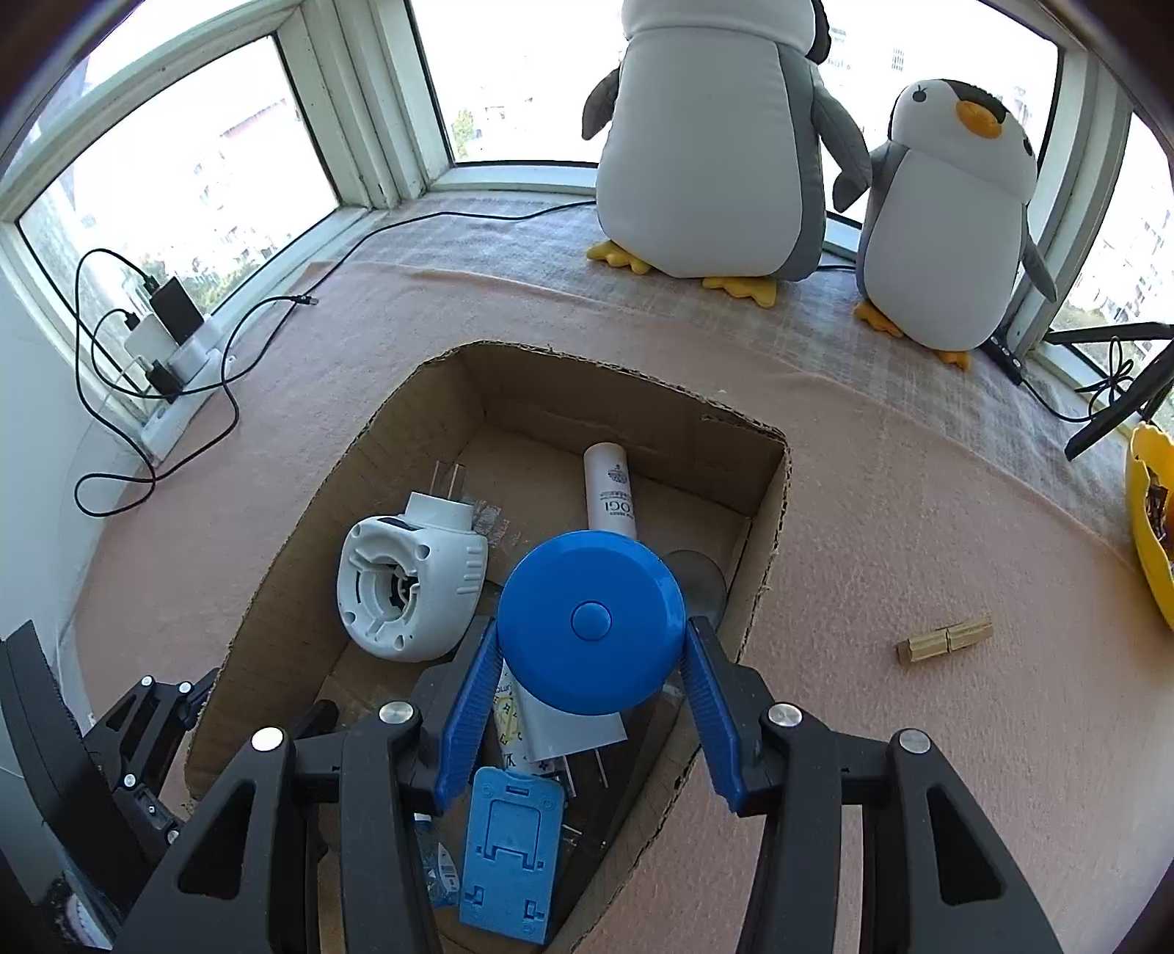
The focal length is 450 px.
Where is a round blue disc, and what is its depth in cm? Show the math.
Position in the image: (593, 610)
Endpoints: (498, 610), (683, 634)
Apparent span = √((683 − 498)² + (634 − 610)²) = 187 px
True span ≈ 4.7 cm
Distance from the camera = focal length × true span / apparent span = 450 × 4.7 / 187 = 11.3 cm
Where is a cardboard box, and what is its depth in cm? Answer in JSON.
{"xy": [511, 412], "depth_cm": 23.3}
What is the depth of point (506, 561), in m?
0.20
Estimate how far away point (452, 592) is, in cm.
16.1
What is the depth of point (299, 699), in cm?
17.4
